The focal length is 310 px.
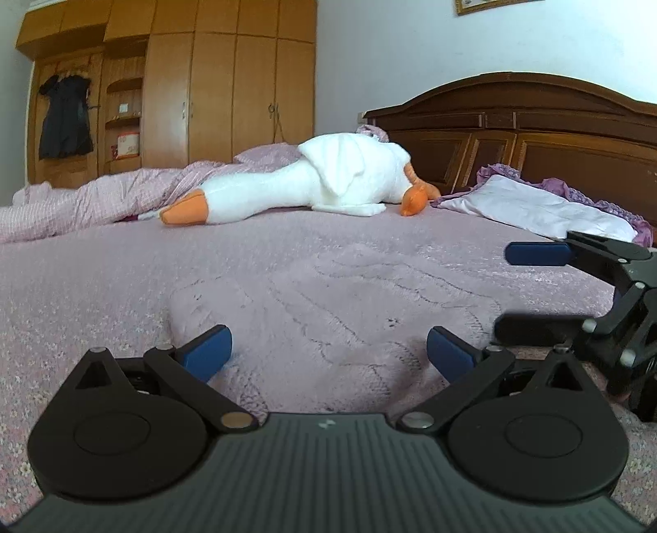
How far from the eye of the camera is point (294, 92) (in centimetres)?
271.4

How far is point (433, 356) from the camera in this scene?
132 millimetres

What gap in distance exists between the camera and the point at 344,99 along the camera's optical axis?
2.404 m

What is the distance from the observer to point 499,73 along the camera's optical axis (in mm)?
1108

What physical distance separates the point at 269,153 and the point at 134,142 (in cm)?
181.3

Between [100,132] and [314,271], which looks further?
[100,132]

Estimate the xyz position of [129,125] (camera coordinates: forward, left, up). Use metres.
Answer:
(2.382, 1.968, 1.306)

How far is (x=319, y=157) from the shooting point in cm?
88.1

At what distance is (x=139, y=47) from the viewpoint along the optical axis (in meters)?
2.063

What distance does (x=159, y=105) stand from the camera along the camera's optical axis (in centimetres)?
216.7

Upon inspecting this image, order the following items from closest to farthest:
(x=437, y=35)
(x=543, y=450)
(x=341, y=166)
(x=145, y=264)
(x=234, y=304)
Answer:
(x=543, y=450)
(x=234, y=304)
(x=145, y=264)
(x=341, y=166)
(x=437, y=35)

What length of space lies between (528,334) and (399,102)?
2079 millimetres

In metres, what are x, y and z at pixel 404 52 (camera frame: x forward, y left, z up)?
(1.697, -0.517, 1.380)

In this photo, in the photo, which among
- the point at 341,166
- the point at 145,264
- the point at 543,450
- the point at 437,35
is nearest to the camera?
the point at 543,450

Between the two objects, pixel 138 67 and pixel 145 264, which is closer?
pixel 145 264

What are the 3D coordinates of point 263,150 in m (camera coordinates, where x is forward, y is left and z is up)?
(1.411, 0.310, 0.517)

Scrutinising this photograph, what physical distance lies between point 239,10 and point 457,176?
262.8 cm

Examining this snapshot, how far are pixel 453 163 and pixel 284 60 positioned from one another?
7.122ft

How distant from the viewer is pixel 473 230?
0.705 m

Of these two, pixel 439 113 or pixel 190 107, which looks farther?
pixel 190 107

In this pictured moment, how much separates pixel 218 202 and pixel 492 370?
28.31 inches

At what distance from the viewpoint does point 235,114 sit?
251.9cm

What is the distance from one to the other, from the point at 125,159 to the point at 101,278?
103.07 inches
